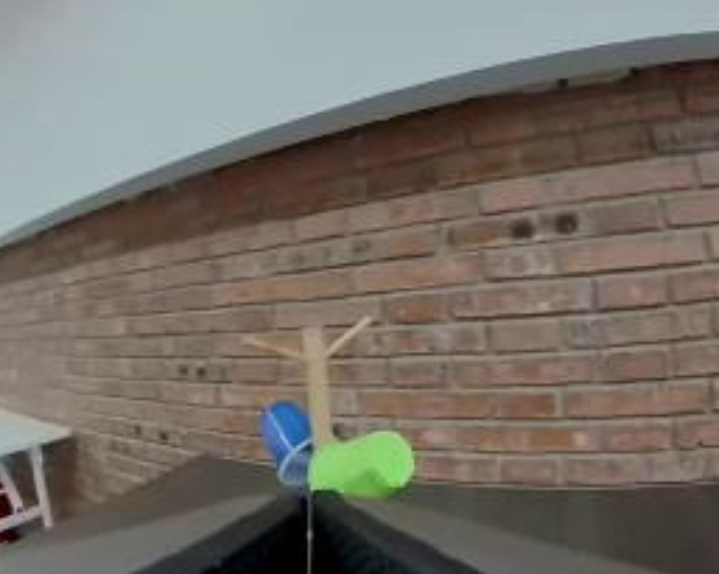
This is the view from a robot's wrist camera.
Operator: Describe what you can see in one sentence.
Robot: A wooden stand with pegs holds a blue cup and a green cup on a dark surface in front of a brick wall, with part of a white table or stool at the left.
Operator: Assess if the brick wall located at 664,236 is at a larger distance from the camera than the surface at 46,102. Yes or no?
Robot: no
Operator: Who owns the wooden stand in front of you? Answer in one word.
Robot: Unknown
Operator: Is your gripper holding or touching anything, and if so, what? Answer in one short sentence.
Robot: My gripper seems to be at or just in front of the green cup, but I can't tell for sure whether it is touching it.
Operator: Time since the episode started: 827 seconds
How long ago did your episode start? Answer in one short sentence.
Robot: The episode started 827 seconds ago.
